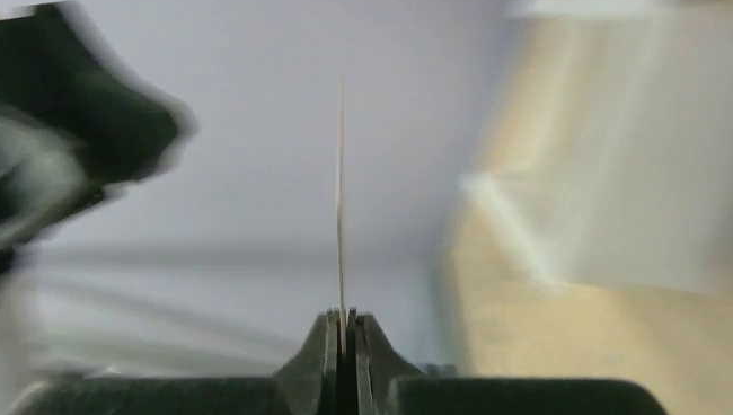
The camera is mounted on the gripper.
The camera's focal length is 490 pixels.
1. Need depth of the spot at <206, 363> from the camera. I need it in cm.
85 cm
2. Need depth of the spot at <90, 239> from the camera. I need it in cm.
74 cm
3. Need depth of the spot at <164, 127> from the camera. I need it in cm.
20 cm
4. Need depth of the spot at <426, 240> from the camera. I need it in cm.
70 cm
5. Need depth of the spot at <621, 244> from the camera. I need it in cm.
20 cm
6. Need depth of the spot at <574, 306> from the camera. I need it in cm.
31 cm
